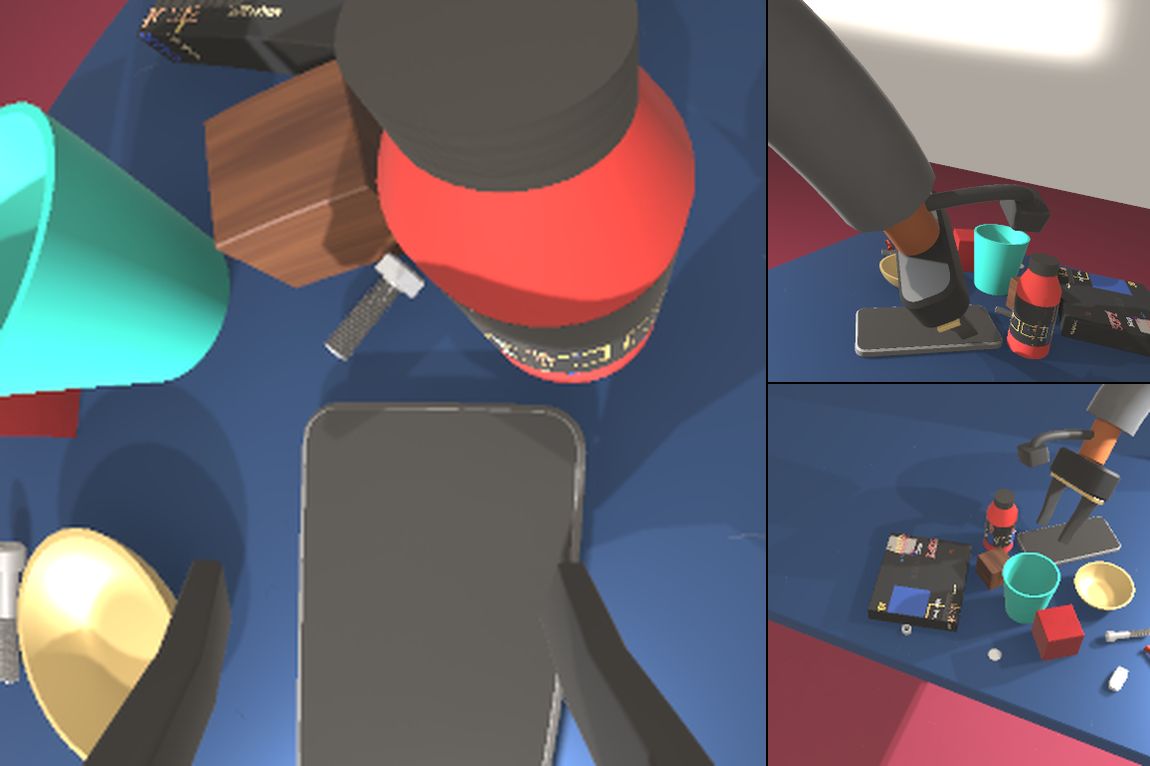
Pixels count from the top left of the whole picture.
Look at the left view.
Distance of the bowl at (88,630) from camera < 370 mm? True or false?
true
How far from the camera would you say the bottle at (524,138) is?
5 cm
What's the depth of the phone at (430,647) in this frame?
14 cm
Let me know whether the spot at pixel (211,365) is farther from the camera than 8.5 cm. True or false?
true
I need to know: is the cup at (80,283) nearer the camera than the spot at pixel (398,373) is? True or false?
true
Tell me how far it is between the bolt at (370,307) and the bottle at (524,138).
11 cm
